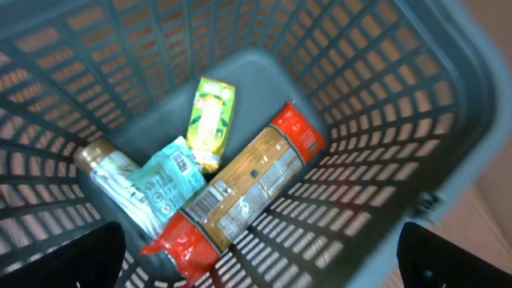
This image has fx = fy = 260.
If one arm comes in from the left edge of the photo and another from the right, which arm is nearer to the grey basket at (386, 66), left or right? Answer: right
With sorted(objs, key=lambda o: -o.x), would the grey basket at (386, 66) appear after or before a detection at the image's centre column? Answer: before
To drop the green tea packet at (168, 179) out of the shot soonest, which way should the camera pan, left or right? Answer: right
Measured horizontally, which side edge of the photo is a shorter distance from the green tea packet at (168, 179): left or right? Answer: left
